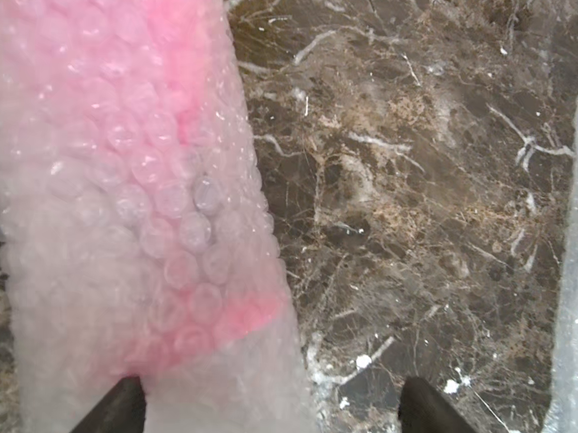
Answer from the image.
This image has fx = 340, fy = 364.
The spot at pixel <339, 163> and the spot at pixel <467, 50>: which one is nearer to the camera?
The spot at pixel <339, 163>.
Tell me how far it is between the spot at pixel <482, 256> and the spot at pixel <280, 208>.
150 millimetres.
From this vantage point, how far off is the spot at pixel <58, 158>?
107 millimetres.
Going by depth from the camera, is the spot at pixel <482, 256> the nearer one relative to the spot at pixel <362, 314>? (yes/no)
No.
